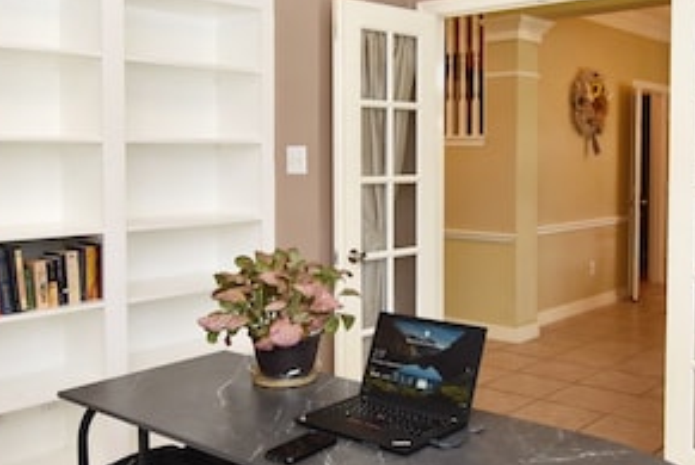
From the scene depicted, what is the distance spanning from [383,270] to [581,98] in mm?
3411

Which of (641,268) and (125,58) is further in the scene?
(641,268)

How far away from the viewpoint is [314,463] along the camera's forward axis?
5.34 ft

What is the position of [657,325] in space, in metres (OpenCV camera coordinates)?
(2.51, 0.74, 6.09)

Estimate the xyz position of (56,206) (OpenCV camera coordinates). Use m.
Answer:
(-1.23, -0.13, 3.42)

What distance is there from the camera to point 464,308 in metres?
6.08

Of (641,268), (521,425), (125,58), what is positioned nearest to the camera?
(521,425)

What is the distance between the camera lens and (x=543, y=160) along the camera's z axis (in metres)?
5.99

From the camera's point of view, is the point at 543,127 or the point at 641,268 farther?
the point at 641,268

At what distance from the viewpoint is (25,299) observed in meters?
3.10

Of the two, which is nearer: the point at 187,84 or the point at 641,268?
the point at 187,84

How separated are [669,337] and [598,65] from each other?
4.19 metres

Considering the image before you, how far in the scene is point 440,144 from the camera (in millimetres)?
3944

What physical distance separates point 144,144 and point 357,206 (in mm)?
985

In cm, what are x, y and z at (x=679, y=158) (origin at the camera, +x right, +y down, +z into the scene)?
(129, -29, 287)

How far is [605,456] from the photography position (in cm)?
162

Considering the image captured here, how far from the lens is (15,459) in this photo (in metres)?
3.43

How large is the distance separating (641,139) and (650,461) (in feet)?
20.7

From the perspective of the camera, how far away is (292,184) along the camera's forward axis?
12.2ft

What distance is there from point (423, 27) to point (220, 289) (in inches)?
83.2

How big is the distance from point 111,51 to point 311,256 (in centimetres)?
125

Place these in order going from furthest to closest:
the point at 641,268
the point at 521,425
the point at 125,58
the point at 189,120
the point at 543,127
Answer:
1. the point at 641,268
2. the point at 543,127
3. the point at 189,120
4. the point at 125,58
5. the point at 521,425

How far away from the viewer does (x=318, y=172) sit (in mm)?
3592
